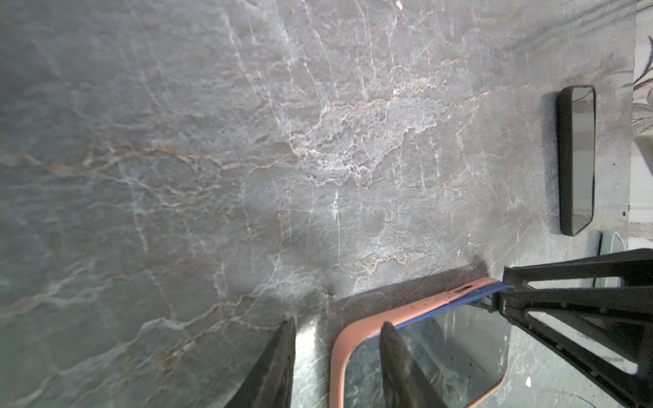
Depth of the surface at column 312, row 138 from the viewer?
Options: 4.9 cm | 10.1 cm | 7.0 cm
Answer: 10.1 cm
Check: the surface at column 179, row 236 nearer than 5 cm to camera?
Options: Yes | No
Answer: No
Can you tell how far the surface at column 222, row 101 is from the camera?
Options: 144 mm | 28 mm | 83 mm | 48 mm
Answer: 83 mm
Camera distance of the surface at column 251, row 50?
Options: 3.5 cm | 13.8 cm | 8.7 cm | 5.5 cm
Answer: 8.7 cm
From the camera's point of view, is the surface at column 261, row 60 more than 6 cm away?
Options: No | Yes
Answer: Yes
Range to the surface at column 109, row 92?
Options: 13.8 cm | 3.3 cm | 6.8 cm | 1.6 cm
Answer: 6.8 cm
